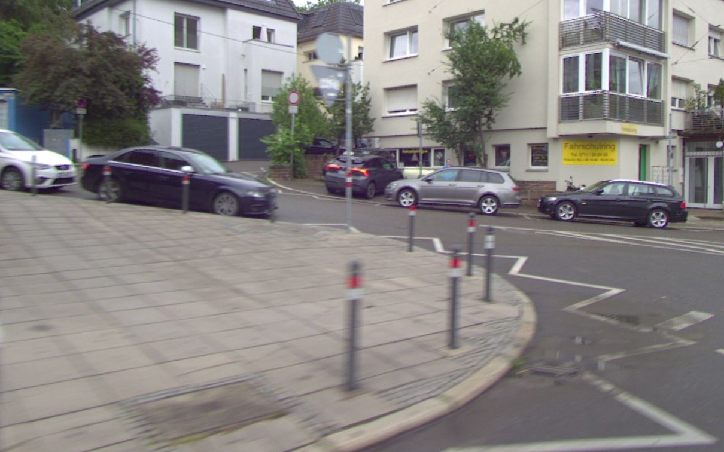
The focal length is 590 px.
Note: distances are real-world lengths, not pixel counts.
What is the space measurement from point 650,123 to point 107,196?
19.9 m

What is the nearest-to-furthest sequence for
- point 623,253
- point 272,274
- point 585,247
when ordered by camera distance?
point 272,274, point 623,253, point 585,247

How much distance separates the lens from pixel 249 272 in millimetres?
7532

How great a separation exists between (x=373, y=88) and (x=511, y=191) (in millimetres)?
13441

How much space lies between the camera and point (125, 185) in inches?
531

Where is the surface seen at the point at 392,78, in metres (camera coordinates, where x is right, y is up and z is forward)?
(1.49, 7.10, 29.17)

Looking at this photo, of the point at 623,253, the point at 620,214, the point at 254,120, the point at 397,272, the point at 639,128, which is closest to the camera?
the point at 397,272

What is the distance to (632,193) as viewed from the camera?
19.0 metres

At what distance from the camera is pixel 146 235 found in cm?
961

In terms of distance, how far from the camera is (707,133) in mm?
25423

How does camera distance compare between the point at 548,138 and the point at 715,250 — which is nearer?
the point at 715,250

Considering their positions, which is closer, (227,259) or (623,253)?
(227,259)

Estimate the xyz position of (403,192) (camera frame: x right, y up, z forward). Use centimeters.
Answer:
(135, 104, 1924)

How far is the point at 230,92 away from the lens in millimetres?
38439

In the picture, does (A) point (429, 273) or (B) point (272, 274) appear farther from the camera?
(A) point (429, 273)

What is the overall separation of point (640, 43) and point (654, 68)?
317 centimetres

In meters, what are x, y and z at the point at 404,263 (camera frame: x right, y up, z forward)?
(0.63, -0.52, 8.82)

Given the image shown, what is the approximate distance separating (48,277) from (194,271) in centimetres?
160

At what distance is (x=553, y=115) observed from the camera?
22.6m

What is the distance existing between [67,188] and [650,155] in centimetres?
2158

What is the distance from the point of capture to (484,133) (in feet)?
83.6

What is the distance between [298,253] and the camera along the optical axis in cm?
884

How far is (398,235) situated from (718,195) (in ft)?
80.1
